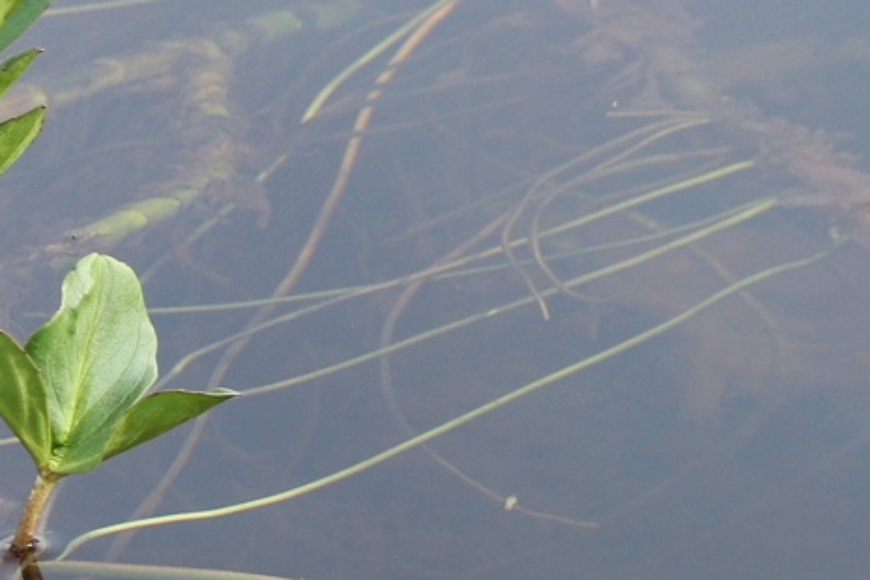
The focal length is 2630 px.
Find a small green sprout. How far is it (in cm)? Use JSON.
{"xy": [75, 377], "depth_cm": 38.8}
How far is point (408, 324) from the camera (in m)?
0.46
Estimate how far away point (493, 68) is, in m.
0.52
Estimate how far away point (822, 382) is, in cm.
45.4
